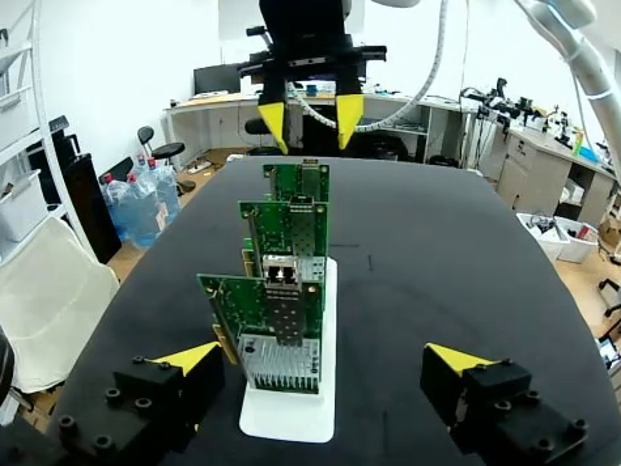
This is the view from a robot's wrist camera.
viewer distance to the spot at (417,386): 216mm
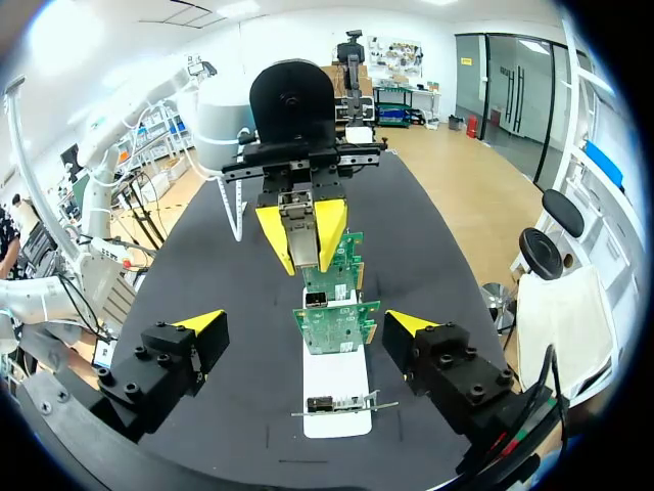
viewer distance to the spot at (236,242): 436mm
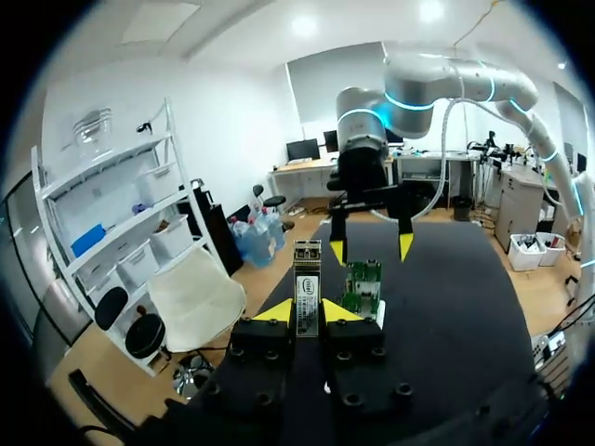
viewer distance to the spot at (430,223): 651mm
